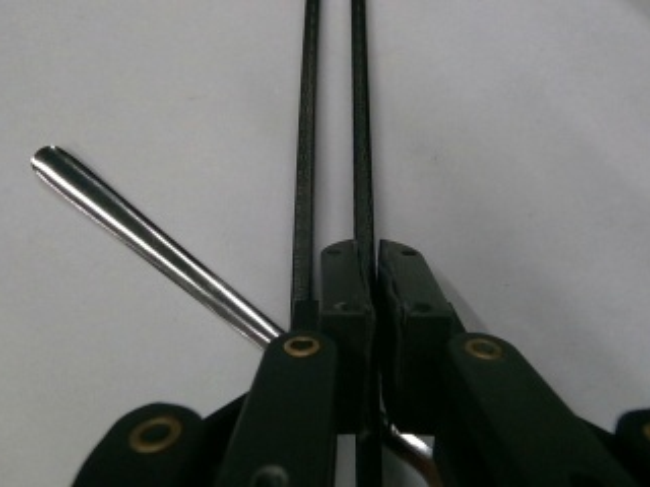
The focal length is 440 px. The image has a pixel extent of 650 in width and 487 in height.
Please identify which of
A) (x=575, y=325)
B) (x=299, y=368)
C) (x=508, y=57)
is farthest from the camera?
(x=508, y=57)

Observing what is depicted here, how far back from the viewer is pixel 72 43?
0.457ft

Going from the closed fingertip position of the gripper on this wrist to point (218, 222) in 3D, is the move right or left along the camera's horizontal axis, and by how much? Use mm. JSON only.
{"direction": "left", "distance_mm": 37}

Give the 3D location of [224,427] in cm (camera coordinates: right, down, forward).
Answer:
(-1.5, 2.7, 6.4)

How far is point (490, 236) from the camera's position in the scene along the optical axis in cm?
11.5

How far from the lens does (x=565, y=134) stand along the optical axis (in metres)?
0.123

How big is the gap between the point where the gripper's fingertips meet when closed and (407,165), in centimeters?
3.5

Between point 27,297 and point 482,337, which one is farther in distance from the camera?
point 27,297

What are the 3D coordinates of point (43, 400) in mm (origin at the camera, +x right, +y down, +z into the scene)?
(-69, 38, 106)

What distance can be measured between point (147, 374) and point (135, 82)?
8.7cm

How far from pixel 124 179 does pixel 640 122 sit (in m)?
0.146

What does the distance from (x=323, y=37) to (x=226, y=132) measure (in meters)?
0.043

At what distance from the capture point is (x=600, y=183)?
0.387 feet

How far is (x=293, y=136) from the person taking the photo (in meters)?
0.126

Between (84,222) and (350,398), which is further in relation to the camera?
(84,222)

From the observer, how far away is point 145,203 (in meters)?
0.121

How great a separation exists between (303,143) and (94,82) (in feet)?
0.226

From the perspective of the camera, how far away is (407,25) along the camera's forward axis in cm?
13.6

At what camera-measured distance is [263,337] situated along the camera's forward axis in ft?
0.356

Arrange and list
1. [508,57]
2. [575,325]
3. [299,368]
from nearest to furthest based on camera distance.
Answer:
[299,368] → [575,325] → [508,57]

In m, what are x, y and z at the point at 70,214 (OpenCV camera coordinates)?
(-0.071, -0.008, 0.121)

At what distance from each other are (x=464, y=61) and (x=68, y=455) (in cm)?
14.9

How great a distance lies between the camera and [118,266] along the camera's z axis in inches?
4.56

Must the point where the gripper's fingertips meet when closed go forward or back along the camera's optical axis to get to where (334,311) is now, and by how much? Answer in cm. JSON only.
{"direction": "back", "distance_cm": 3.7}

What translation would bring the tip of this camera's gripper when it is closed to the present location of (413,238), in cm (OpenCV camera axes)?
(1.5, -1.0, 0.2)

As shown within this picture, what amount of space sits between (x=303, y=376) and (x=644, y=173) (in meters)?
0.112

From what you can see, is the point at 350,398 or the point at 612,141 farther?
the point at 612,141
